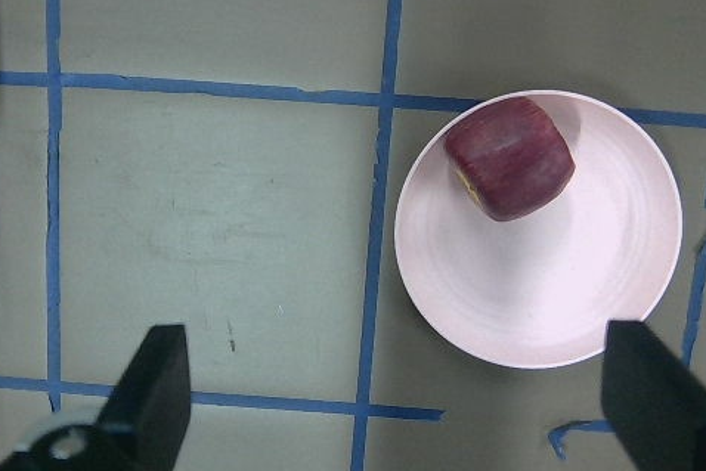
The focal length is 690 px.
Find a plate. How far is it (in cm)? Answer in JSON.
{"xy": [525, 293], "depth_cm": 50.4}
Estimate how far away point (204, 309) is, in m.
0.517
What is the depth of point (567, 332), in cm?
49.8
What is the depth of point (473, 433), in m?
0.528
